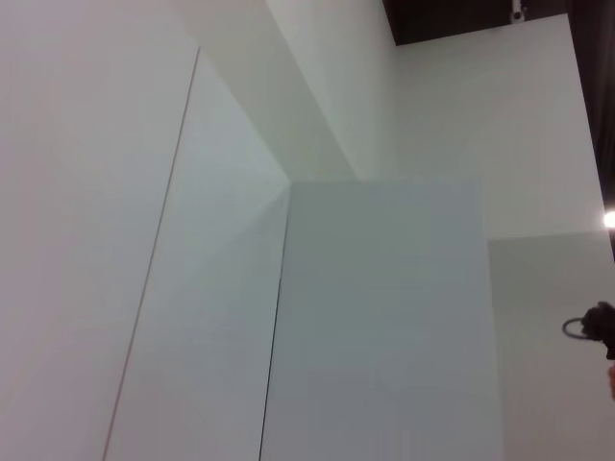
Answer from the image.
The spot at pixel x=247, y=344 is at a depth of 38.5 inches.
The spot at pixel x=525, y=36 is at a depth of 97.0 inches.
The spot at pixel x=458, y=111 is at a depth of 94.8 inches.
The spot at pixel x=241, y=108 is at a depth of 45.5 inches.
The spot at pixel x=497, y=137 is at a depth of 90.0 inches.
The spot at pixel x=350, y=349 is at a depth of 40.8 inches.
